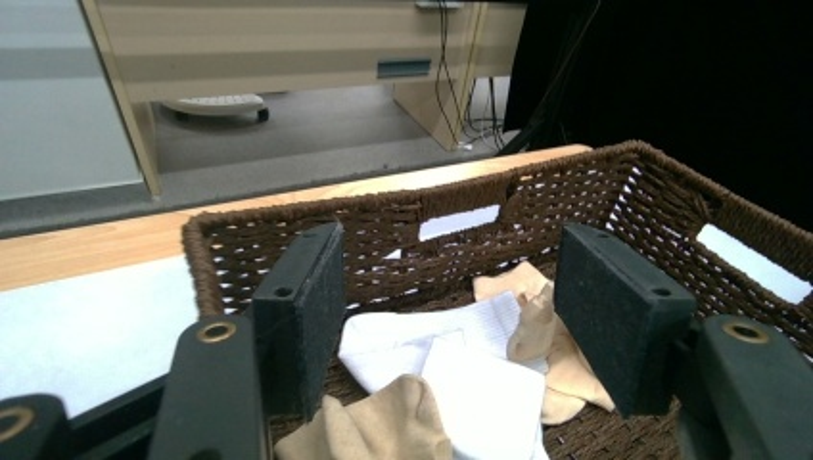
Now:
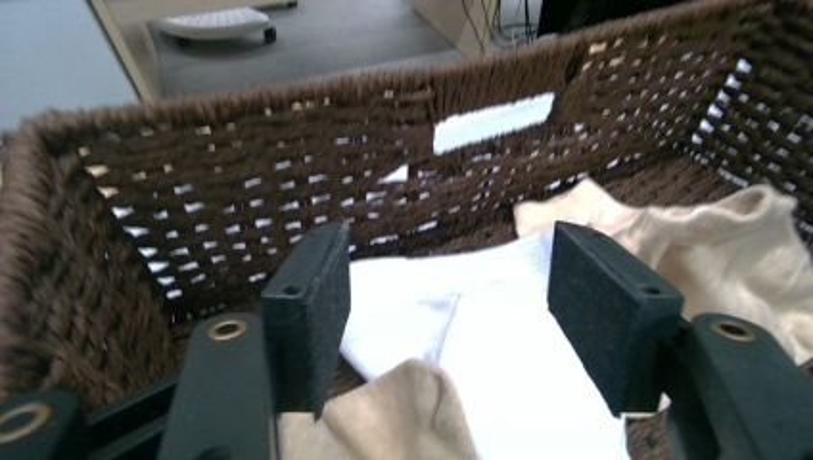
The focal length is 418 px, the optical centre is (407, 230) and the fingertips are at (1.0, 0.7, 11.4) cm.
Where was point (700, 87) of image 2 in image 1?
[601, 201]
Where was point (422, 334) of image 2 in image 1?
[408, 363]
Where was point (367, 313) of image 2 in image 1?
[368, 348]
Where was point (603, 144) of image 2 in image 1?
[535, 237]
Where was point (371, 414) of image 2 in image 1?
[373, 415]
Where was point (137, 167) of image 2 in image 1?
[239, 245]
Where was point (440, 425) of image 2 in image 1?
[421, 413]
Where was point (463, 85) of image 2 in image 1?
[439, 200]
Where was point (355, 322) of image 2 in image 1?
[360, 352]
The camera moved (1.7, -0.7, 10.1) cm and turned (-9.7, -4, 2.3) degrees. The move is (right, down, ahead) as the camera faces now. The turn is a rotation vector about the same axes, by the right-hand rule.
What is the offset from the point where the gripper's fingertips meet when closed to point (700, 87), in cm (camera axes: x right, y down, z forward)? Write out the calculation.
In image 1: (601, 201)
Lens distortion: small
Corrected for the turn = (601, 201) rotated by (9.7, 4, -2.3) degrees = (641, 117)
Disparity in x = 641 - 700 = -59 px
Pixels from centre = 641 - 407 = 234 px
Depth = (focal length * move right - pixels from centre * move ahead) / disparity = (418 * 1.7 - 234 * 10.1) / (-59) = (710.6 - 2363.4) / (-59) = -1652.8 / (-59) = 28.0 cm
Right of the camera ~ 19.9 cm
Down from the camera ~ -9.7 cm
From the fingertips = (right, down, depth) - fingertips = (19.9, -9.7, 28.0) - (1.0, 0.7, 11.4) = (18.9, -10.4, 16.6) cm
Would the fingertips close on that exact spot? no
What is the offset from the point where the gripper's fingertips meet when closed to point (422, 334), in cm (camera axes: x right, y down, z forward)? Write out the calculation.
In image 1: (408, 363)
Lens distortion: small
Corrected for the turn = (408, 363) rotated by (9.7, 4, -2.3) degrees = (440, 288)
Disparity in y = 288 - 334 = -46 px
Pixels from centre = 288 - 230 = 58 px
Depth = (focal length * move down - pixels from centre * move ahead) / disparity = (418 * (-0.7) - 58 * 10.1) / (-46) = (-292.6 - 585.8) / (-46) = -878.4 / (-46) = 19.1 cm
Right of the camera = (x - centre x) * depth / focal length = (422 - 407) * 19.1 / 418 = 0.7 cm
Down from the camera = (y - centre y) * depth / focal length = (334 - 230) * 19.1 / 418 = 4.8 cm
From the fingertips = (right, down, depth) - fingertips = (0.7, 4.8, 19.1) - (1.0, 0.7, 11.4) = (-0.3, 4.1, 7.7) cm
Would the fingertips close on that exact spot? no
